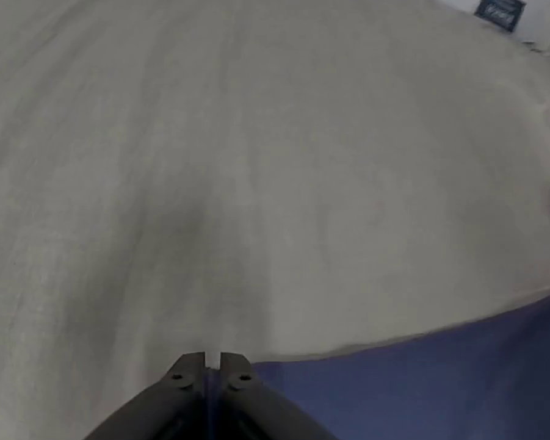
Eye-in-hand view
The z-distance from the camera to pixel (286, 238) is 21.4 centimetres.
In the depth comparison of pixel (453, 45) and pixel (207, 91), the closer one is pixel (207, 91).
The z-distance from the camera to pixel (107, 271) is 17.2 centimetres.
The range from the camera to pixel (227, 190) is 22.1 centimetres.
